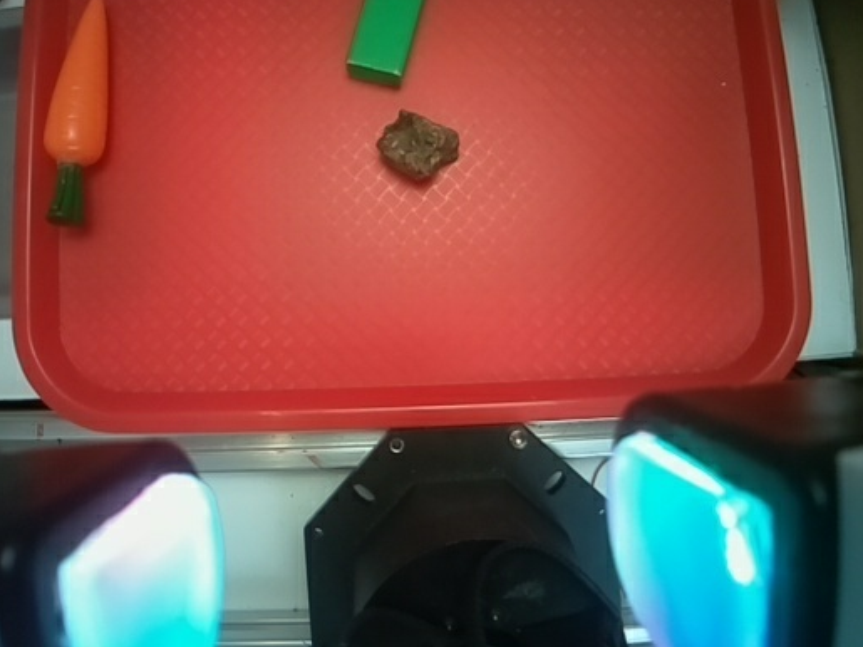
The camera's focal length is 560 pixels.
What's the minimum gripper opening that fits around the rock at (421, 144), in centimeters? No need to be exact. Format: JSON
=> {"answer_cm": 4}
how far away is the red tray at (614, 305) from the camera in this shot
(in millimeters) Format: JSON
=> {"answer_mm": 266}
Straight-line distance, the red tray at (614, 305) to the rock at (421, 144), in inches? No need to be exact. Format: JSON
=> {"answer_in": 5}
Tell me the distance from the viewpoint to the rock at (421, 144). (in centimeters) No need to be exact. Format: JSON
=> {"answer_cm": 26}
